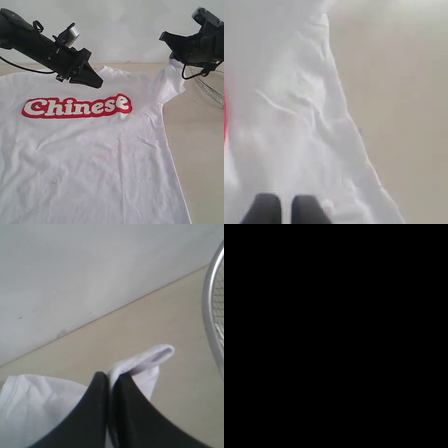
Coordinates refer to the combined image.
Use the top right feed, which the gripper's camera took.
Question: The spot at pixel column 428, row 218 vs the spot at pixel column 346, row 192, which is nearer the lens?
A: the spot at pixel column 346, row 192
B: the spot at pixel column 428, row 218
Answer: A

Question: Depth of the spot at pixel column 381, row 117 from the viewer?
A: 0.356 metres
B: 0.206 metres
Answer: A

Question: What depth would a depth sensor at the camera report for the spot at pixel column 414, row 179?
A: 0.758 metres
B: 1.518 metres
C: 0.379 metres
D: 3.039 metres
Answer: C

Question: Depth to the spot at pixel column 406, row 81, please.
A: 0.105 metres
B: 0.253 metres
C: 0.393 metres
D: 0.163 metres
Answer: C

